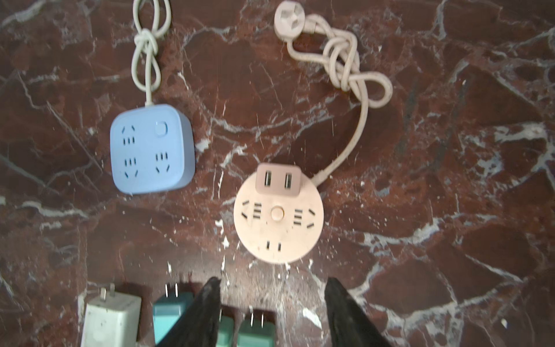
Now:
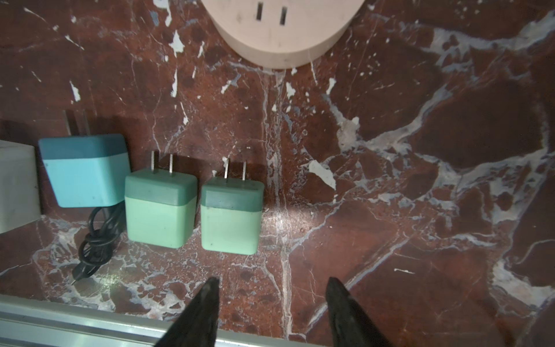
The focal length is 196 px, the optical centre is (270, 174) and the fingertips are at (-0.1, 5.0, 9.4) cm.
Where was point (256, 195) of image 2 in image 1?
[270, 341]
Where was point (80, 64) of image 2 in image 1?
[174, 253]
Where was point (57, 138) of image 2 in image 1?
[162, 304]
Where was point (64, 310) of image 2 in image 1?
out of view
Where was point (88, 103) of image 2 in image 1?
[175, 273]
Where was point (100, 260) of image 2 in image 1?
out of view
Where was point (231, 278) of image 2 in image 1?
out of view
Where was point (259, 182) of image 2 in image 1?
[272, 324]
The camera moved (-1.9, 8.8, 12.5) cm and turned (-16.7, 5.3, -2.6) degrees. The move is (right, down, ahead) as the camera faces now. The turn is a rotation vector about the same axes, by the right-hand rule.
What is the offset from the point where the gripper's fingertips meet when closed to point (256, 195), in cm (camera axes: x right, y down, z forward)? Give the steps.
Match in image 1: (270, 341)
Lens distortion: small, but non-square pixels can throw off triangulation
Depth: about 12.9 cm
Right of the camera = (x - centre x) * depth / focal length = (256 - 270) * 12.9 / 196 = -0.9 cm
Down from the camera = (y - centre y) * depth / focal length = (195 - 174) * 12.9 / 196 = 1.4 cm
Offset = (right, down, depth) - fingertips = (-0.9, 1.4, 12.9) - (-0.1, 5.0, 9.4) = (-0.8, -3.6, 3.5) cm
Between the fingers? no
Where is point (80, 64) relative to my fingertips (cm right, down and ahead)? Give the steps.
Match in image 1: (174, 253)
Lens distortion: small, but non-square pixels can throw off triangulation
Depth: about 13.9 cm
Right of the camera: about -13.5 cm
Down from the camera: about -7.4 cm
Offset = (right, down, depth) - fingertips = (-13.5, -7.4, 13.9) - (-0.1, 5.0, 9.4) = (-13.4, -12.4, 4.5) cm
Between the fingers? no
